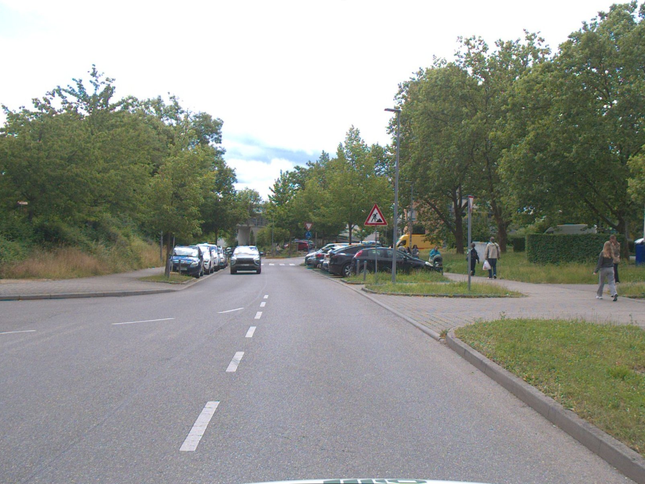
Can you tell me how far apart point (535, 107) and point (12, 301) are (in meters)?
28.2

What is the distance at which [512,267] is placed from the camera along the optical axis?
3296cm

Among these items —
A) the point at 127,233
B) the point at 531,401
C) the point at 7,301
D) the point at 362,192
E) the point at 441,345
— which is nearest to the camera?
the point at 531,401

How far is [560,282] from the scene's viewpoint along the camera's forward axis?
2499cm

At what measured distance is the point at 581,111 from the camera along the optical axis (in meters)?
30.9

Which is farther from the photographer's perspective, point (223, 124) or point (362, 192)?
point (223, 124)

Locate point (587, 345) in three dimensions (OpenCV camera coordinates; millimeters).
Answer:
(3595, 1339, 8737)

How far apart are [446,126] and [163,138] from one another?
935 inches

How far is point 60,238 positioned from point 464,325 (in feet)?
72.1

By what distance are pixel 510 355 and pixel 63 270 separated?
65.4 feet

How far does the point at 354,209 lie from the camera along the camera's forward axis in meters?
42.6

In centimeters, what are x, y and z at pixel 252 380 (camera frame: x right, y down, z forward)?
(-78, 148, 731)

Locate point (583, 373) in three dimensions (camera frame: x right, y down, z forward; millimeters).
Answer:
(2781, 1334, 6881)

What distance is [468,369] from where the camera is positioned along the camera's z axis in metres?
7.97

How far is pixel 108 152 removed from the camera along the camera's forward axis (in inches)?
1268

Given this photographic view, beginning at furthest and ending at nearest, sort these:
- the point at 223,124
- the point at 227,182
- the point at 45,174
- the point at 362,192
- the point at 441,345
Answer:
the point at 223,124 > the point at 227,182 > the point at 362,192 > the point at 45,174 > the point at 441,345

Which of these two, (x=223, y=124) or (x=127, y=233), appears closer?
(x=127, y=233)

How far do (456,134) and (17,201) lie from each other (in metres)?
30.6

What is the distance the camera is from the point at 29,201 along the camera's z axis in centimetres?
2663

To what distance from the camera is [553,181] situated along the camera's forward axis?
34874 millimetres

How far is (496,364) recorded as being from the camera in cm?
769

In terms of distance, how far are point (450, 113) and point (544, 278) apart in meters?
27.7

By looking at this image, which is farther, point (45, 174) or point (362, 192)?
point (362, 192)
